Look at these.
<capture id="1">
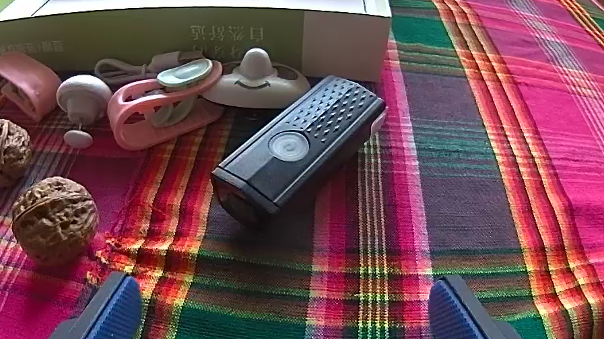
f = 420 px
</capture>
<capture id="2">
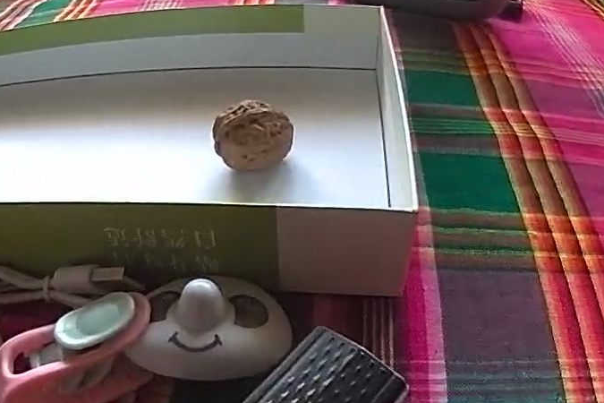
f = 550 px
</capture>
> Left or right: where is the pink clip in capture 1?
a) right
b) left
b
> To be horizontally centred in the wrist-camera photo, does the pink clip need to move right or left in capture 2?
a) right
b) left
a
